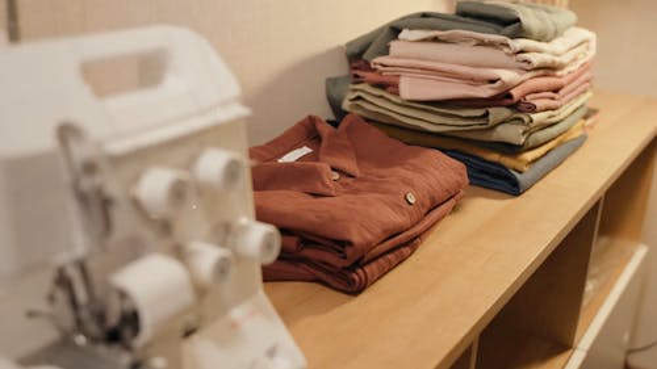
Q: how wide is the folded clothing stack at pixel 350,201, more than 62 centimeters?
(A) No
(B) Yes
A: A
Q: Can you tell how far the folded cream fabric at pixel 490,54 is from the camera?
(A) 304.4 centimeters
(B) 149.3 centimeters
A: B
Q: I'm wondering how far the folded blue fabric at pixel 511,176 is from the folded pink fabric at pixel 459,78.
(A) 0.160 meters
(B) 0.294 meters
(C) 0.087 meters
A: A
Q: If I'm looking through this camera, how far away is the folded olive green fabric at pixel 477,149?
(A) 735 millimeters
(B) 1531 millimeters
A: B
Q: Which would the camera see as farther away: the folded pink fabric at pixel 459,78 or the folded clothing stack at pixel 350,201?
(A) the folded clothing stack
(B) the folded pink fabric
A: B
